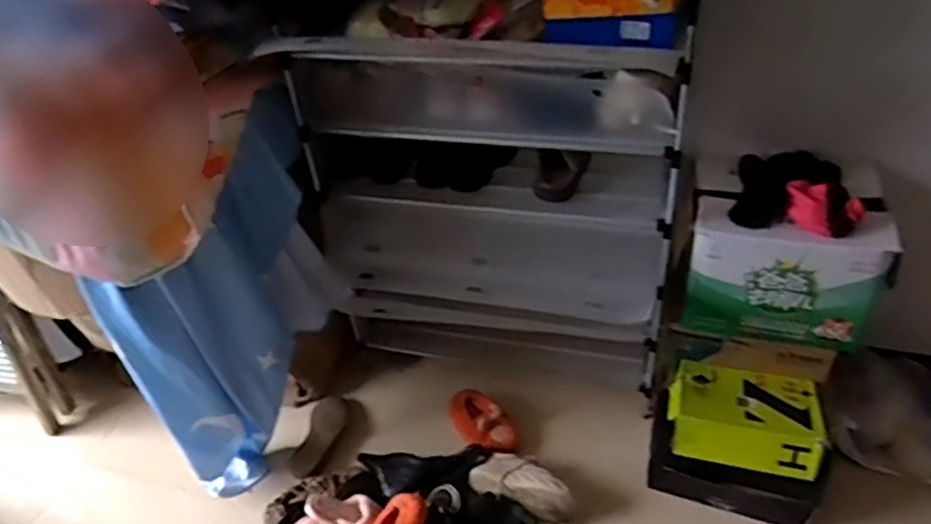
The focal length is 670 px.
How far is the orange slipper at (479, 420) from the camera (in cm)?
178.4
